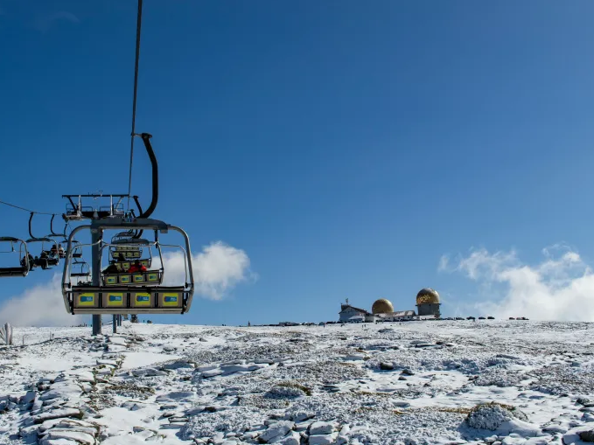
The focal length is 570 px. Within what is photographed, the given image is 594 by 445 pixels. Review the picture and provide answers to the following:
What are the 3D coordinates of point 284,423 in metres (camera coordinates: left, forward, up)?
(0.25, 11.40, -4.00)

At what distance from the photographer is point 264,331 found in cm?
3439

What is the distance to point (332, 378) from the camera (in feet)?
52.0

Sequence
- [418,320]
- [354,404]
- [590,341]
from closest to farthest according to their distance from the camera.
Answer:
[354,404] < [590,341] < [418,320]

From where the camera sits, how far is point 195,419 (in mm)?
12570

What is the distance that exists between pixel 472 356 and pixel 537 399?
5834mm

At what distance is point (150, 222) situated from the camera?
33.3 ft

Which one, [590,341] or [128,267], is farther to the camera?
[590,341]

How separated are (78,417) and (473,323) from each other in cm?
3500

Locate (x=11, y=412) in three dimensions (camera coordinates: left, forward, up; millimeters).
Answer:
(6928, 13689, -4614)

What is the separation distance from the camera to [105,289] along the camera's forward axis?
1003cm

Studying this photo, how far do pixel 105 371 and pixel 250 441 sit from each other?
9.49 meters

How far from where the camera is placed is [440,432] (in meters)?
10.6

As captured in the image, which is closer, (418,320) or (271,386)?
(271,386)

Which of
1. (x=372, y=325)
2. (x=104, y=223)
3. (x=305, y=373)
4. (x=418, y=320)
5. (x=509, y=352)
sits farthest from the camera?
(x=418, y=320)

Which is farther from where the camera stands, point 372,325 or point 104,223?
point 372,325

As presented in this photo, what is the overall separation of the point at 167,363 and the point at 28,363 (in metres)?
5.27

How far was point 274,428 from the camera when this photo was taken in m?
11.2

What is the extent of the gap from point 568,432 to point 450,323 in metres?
33.0

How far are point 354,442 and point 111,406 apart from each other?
21.7 feet

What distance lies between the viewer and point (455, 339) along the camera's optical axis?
26.6 metres

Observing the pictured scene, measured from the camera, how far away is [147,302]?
32.9 ft

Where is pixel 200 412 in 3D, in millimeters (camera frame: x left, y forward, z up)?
(2236, 13228, -4405)
